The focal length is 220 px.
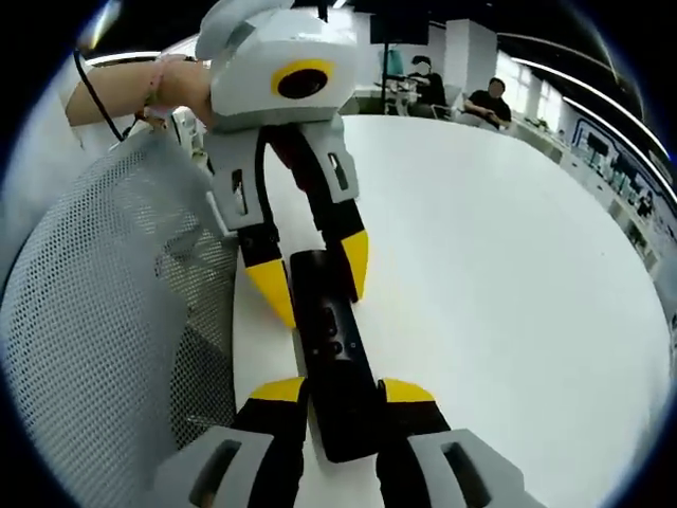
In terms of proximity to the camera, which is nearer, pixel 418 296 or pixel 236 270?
pixel 418 296

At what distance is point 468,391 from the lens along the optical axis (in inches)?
4.87

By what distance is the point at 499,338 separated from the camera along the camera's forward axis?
146mm

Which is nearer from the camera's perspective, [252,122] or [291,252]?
[252,122]

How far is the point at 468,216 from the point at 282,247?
0.23 m

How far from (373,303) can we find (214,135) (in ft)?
0.55

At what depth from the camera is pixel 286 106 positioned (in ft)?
0.33

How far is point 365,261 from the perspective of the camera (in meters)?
0.16

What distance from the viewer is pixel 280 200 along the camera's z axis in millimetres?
268

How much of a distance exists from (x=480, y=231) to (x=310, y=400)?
0.25 m

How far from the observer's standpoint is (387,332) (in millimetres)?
158

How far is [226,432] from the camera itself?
5.0 cm

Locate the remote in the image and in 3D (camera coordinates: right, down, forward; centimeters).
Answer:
(333,360), at (-0.4, 5.4, 12.3)

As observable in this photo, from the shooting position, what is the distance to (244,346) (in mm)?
153

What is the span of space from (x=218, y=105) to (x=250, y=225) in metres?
0.08

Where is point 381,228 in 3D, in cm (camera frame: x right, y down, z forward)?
(4.3, -4.3, 22.9)

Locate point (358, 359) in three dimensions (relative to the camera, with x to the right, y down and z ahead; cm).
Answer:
(1.1, 5.4, 12.6)

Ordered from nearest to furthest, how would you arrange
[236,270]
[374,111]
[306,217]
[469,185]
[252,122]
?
1. [252,122]
2. [236,270]
3. [306,217]
4. [469,185]
5. [374,111]
